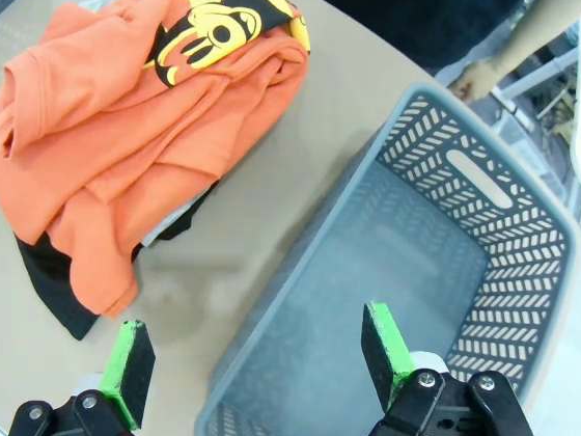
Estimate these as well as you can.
From the viewpoint of this photo, the point at (285, 393) is 31.6cm away.
The estimated depth of the point at (60, 335) from the camera is 28.0cm.
Out of the point at (7, 171) and the point at (213, 346), the one further from the camera is the point at (213, 346).
In this image, the depth of the point at (418, 354) is roughly 10.7cm.
The point at (156, 272) sits 31.4cm from the camera.
The depth of the point at (36, 35) is 32.4cm.
